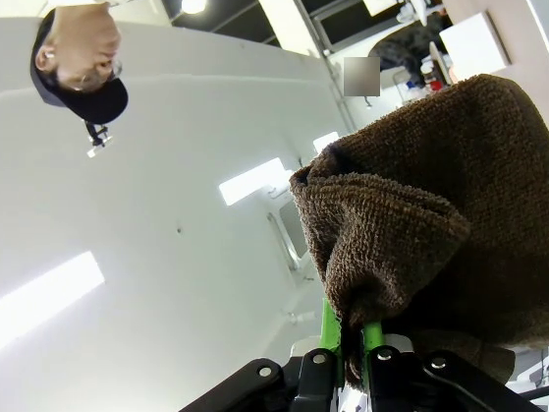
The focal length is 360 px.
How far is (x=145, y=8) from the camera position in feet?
18.396

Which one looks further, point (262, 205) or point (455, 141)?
point (262, 205)

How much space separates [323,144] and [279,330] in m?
2.720

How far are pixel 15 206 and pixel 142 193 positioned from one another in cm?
81.5

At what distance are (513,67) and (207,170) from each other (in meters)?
2.301

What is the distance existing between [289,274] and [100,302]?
1752 millimetres

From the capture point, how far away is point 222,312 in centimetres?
228.0

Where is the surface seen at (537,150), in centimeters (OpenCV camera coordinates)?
(9.7, -2.1, 10.6)

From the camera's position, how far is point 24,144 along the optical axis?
4.723 ft

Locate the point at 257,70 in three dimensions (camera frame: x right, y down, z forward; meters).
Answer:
(-0.188, -1.501, 3.774)

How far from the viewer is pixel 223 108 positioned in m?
3.016

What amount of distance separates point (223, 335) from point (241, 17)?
213.14 inches

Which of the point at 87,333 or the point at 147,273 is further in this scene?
the point at 147,273

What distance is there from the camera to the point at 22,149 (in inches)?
56.06

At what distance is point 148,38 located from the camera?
243.7 centimetres

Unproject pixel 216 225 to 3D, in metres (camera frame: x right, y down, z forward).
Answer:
(-0.409, 0.138, 2.499)

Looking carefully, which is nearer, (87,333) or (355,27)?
(87,333)

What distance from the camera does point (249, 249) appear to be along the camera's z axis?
8.923ft

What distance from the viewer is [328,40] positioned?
581.8 cm

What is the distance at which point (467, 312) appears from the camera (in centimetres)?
12.6

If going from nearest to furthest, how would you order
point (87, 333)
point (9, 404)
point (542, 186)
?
point (542, 186) → point (9, 404) → point (87, 333)

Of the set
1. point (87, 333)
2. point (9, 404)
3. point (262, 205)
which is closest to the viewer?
point (9, 404)

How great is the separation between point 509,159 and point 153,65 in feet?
8.909
